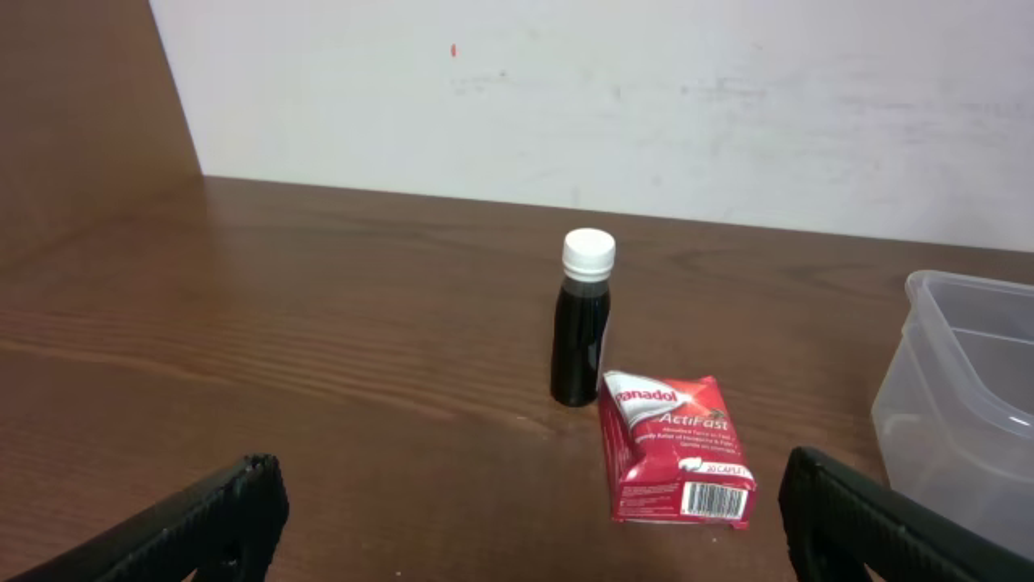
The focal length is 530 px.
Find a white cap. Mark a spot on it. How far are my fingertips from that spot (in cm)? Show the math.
Where the fingertips would meet: pixel (515, 478), depth ≈ 9.5 cm
White cap: pixel (587, 241), depth ≈ 30.2 cm
Forward = object depth − fingertip depth = 30.2 − 9.5 = 20.7 cm
Right of the fingertips ≈ 3.9 cm
Down from the fingertips ≈ -6.3 cm
Total distance = √(forward² + right² + down²) = √(20.7² + 3.9² + (-6.3)²) = 22.0 cm
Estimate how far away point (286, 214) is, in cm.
60.4
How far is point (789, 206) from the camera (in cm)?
56.6
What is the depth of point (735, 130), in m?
0.536
